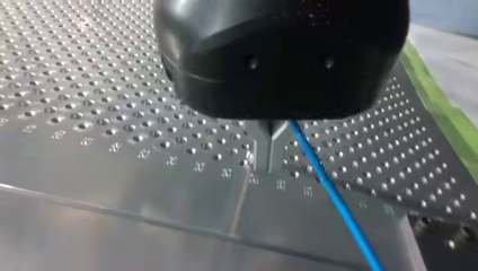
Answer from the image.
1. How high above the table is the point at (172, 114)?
0.000 meters
